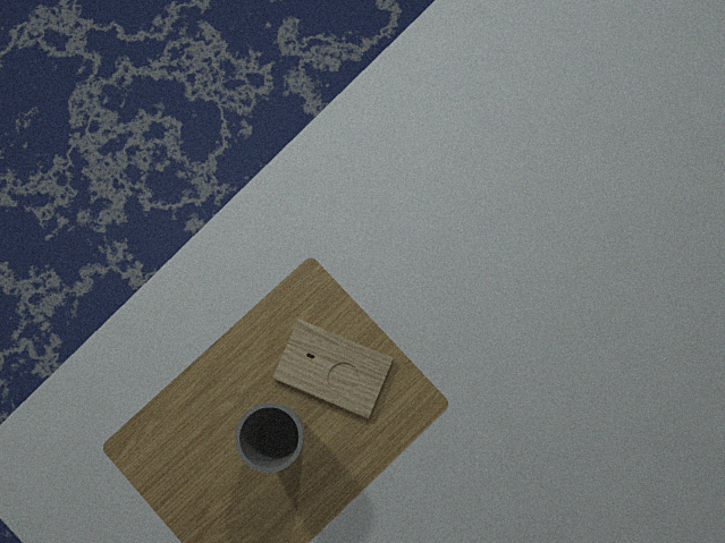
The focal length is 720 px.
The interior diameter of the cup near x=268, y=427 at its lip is 0.063 m.
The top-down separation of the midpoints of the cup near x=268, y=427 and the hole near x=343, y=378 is 0.098 m.
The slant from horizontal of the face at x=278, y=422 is 0°.
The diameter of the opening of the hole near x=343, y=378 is 0.039 m.
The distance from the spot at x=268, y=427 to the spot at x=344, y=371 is 0.114 m.
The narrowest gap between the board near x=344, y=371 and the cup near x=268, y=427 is 0.026 m.
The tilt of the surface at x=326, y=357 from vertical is 90°.
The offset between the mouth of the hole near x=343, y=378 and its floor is 0.003 m.
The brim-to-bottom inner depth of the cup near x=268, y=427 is 0.110 m.
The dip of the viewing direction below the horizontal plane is 81°.
